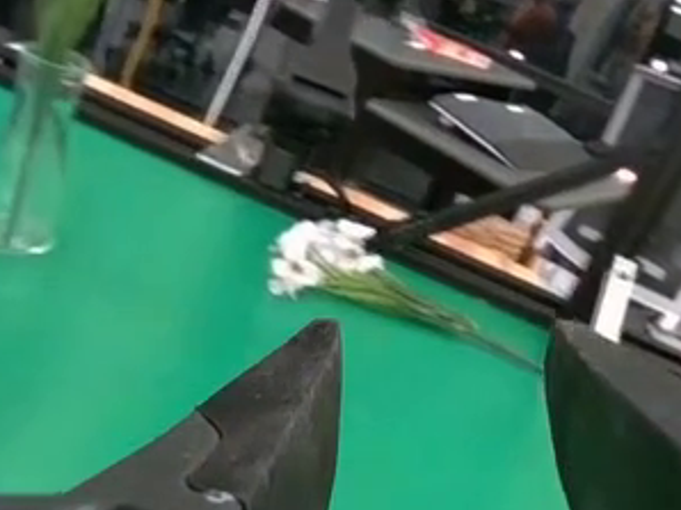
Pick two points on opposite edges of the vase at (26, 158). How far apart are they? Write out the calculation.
True size ≈ 14.2 cm
Endpoints: (6, 253), (47, 60)
Size in the image = √((47 - 6)² + (253 - 60)²) = 197 px
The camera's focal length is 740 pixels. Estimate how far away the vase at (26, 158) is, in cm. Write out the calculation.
Depth = focal length · true size / size in the image = 740 · 14.2 / 197 = 53.3 cm
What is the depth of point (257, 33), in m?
1.266
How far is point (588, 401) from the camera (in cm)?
8.4
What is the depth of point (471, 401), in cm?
60.6
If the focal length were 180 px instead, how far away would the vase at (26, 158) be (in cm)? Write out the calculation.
Depth = focal length · true size / size in the image = 180 · 14.2 / 197 = 13.0 cm
